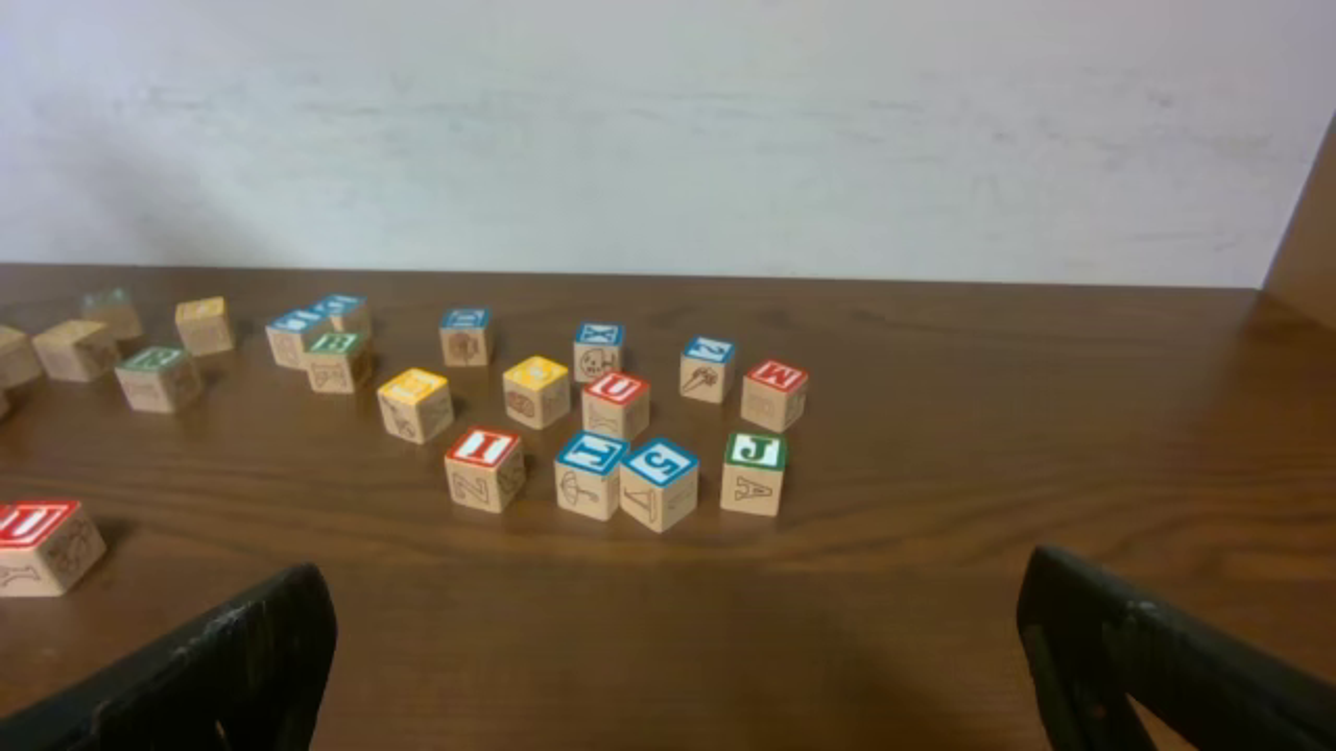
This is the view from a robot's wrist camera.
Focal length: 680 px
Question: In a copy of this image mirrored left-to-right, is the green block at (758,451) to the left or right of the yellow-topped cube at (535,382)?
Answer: left

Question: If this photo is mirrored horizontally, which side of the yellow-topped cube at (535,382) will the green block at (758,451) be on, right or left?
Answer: left

